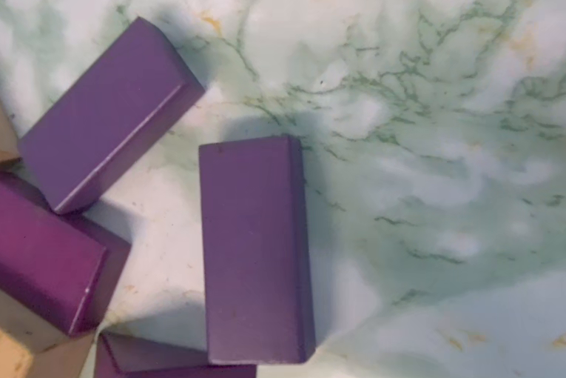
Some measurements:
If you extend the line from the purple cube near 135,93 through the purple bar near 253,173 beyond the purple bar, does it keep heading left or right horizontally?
right
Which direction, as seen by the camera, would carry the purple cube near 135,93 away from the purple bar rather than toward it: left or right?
left
